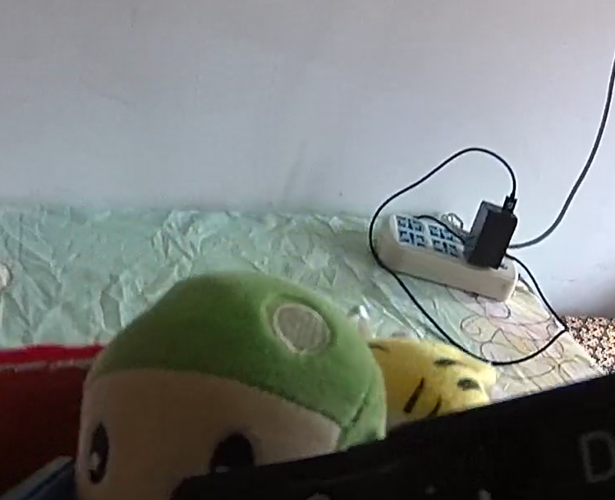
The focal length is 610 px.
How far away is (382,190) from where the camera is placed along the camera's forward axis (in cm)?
78.6

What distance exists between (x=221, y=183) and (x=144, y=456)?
0.590 m

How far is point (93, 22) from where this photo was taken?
54.2 cm

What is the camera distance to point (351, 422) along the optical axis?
0.129m

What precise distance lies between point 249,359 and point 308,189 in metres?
0.622

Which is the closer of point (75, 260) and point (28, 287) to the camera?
point (28, 287)

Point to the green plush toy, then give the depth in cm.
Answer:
[232,431], 11.8 cm

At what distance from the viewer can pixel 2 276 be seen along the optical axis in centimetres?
47.9

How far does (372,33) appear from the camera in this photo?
666 mm

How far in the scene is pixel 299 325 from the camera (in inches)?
5.42

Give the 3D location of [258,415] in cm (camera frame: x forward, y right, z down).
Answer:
(12.0, -1.0, 3.3)

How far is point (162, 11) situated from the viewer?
564 millimetres

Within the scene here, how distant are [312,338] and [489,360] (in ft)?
1.560

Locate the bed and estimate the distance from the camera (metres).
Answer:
(93, 259), 0.542 metres

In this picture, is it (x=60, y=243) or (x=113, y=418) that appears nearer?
(x=113, y=418)

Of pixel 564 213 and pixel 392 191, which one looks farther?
pixel 564 213

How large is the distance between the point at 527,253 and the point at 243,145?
52.5cm

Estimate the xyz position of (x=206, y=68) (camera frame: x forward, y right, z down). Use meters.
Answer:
(0.615, -0.102, -0.191)

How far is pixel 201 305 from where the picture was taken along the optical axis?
0.437ft
